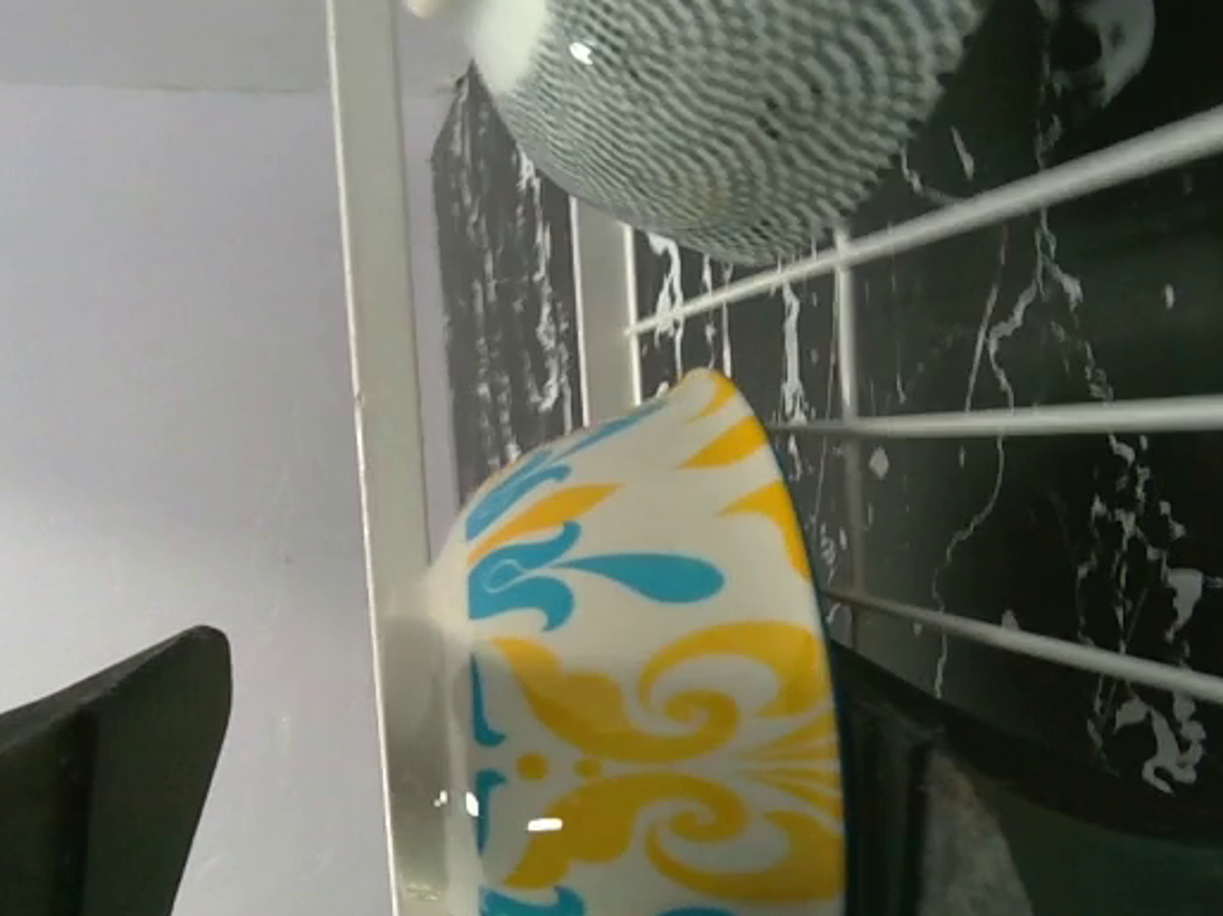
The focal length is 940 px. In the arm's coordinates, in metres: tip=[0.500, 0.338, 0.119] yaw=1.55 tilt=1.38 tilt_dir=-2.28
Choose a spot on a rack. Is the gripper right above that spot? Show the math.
Rack: at (362, 13)
Spot straight below the gripper: (1002, 604)
Gap right in the picture ~ -0.088 m
Gap up in the picture ~ 0.119 m
Picture right, in the arm's axes = (cos(yaw), sin(yaw)) = (cos(1.55), sin(1.55)) = (0.021, 1.000)
Picture up, in the arm's axes = (-sin(yaw), cos(yaw)) = (-1.000, 0.021)
Move = gap right * picture right + gap up * picture up = -0.088 * (0.021, 1.000) + 0.119 * (-1.000, 0.021) = (-0.121, -0.086) m
New position = tip + move = (0.500, 0.338) + (-0.121, -0.086) = (0.379, 0.252) m
Length of the move = sqrt((-0.121)**2 + (-0.086)**2) = 0.148 m
Lined up (within 0.02 m)? 0.148 >= 0.02, so no
